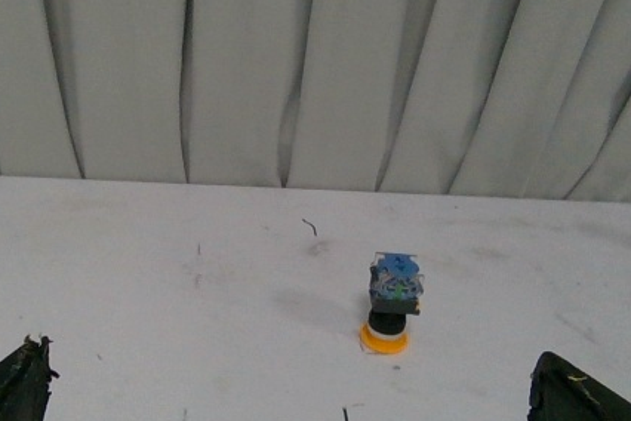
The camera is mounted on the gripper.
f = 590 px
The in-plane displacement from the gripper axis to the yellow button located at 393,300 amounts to 11.4 centimeters to the right and 20.3 centimeters down.
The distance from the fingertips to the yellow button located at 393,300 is 36.2 centimeters.
